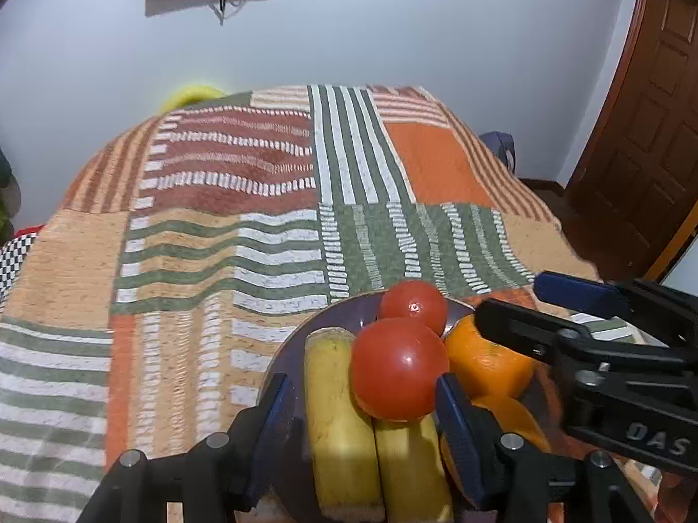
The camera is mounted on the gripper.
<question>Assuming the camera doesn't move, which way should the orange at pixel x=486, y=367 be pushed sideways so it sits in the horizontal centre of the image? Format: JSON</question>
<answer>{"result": "left"}</answer>
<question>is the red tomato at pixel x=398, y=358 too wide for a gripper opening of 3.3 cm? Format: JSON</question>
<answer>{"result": true}</answer>
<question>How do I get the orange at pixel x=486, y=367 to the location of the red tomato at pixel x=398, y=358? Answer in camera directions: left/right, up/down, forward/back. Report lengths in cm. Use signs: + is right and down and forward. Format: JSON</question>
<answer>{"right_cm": -5.7, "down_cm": -1.5, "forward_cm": -4.3}</answer>
